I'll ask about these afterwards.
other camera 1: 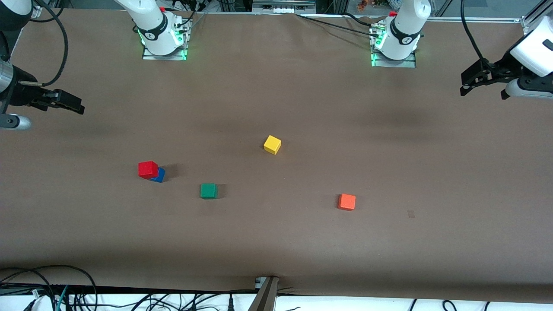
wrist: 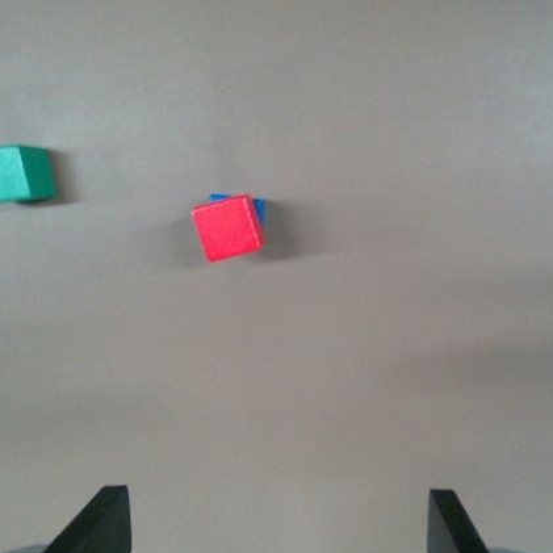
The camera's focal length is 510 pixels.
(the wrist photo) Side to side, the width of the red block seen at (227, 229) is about 52 millimetres.
